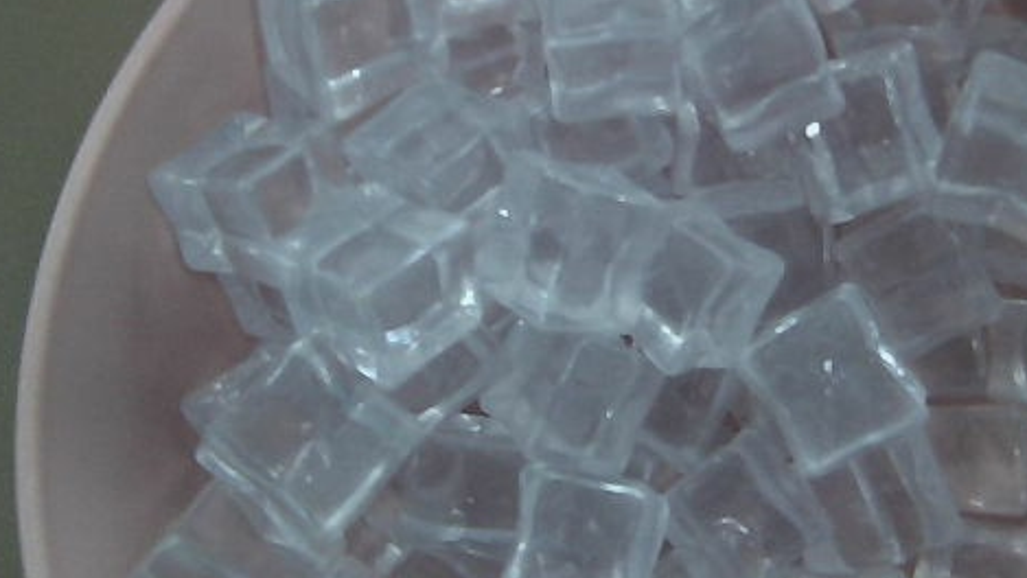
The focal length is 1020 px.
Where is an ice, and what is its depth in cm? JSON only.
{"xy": [577, 576], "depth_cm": 17.5}
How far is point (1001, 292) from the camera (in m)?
0.183
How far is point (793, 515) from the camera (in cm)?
18.0
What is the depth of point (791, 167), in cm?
17.6
